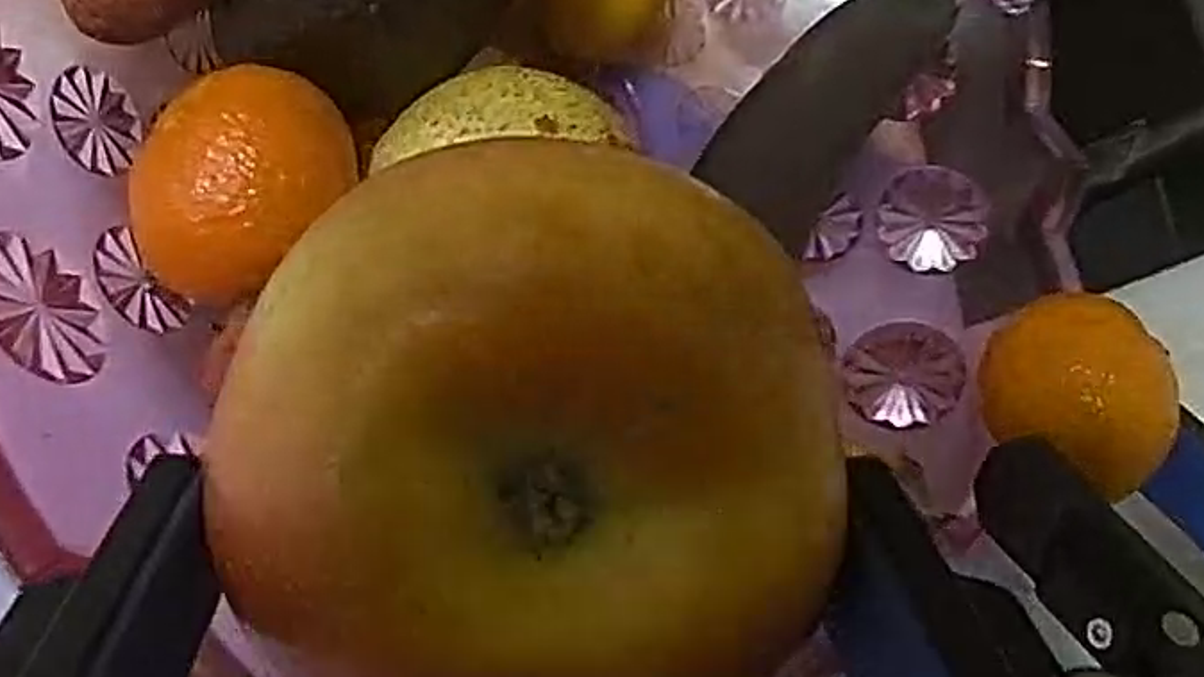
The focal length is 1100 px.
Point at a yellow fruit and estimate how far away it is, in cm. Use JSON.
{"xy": [493, 102], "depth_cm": 20.3}
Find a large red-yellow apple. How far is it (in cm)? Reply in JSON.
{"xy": [524, 472], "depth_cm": 9.6}
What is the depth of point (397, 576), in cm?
9.4
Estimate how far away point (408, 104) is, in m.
0.216
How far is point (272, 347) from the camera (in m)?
0.100
